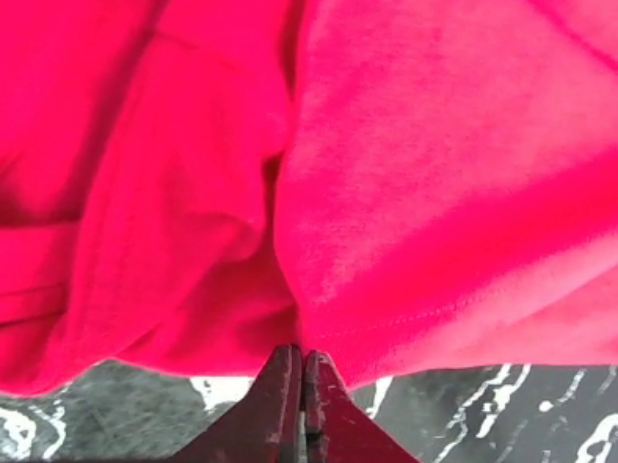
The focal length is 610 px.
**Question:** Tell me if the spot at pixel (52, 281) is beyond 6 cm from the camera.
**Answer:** Yes.

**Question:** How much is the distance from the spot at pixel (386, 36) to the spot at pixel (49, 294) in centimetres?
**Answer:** The distance is about 9.9 cm.

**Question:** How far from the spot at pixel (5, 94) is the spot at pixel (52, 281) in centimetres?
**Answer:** 4.0 cm or so.

